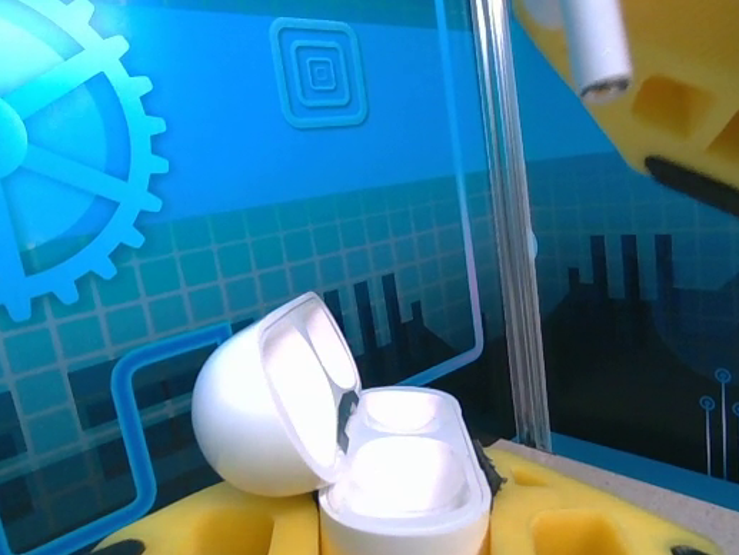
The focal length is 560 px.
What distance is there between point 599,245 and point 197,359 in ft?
1.689

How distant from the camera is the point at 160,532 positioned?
0.065 meters

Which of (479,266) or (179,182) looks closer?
(179,182)

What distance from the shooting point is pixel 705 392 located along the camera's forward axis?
65.1cm

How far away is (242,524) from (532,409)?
0.828 m

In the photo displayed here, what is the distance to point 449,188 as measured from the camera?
2.457 ft

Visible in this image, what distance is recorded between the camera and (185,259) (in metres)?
0.536

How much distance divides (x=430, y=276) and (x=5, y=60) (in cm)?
49.6

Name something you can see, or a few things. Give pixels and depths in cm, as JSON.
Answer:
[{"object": "charging case", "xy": [400, 509], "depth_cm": 6.8}]

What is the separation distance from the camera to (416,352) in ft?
2.370

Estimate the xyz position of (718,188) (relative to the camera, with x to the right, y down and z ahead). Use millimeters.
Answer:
(55, -14, 84)

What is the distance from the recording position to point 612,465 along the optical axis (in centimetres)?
72.9

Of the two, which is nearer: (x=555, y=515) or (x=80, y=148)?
(x=555, y=515)

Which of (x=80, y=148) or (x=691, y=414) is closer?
(x=80, y=148)

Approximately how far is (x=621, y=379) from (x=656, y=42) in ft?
2.476

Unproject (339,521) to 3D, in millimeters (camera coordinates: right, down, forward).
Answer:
(-3, 27, 62)

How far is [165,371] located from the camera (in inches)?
20.73

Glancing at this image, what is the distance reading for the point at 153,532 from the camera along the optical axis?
0.214ft
